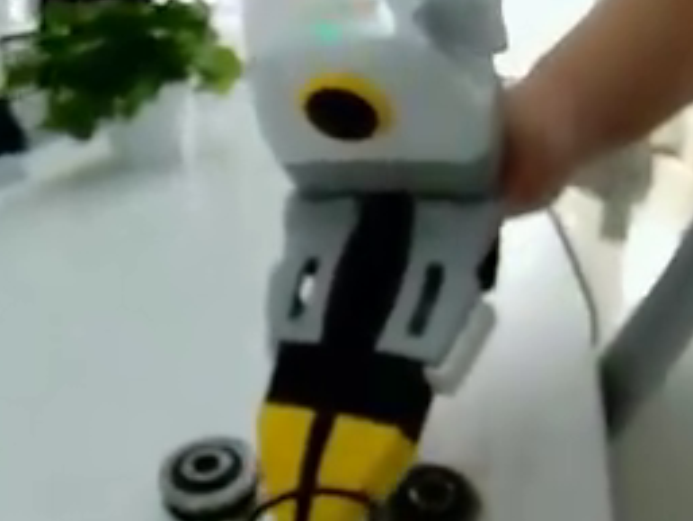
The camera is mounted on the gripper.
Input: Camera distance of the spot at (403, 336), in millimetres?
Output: Looks like 176 mm.
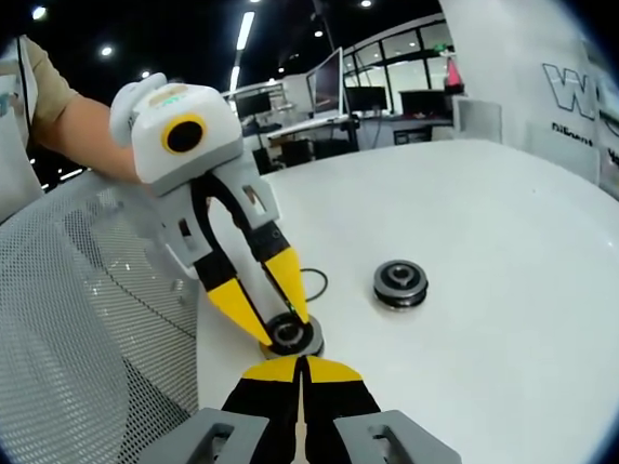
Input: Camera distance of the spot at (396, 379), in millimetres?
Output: Looks like 111 mm.
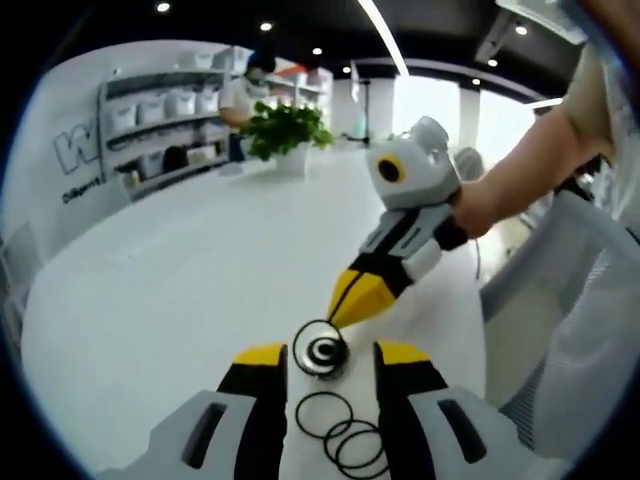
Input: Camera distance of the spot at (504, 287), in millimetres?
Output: Looks like 204 mm.
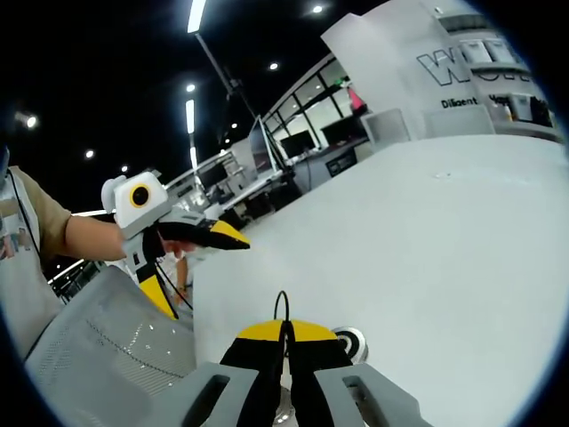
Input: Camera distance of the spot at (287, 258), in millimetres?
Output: Looks like 333 mm.
